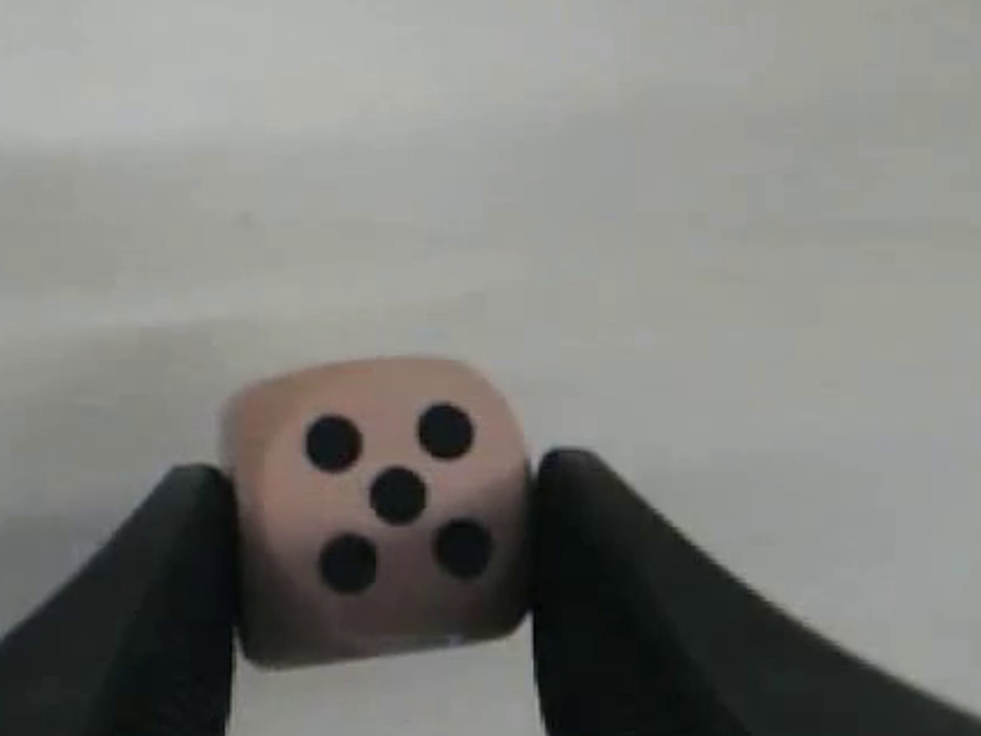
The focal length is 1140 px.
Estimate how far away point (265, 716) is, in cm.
20.8
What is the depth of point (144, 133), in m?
0.194
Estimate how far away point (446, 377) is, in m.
0.119
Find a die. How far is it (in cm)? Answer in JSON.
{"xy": [381, 467], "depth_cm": 11.5}
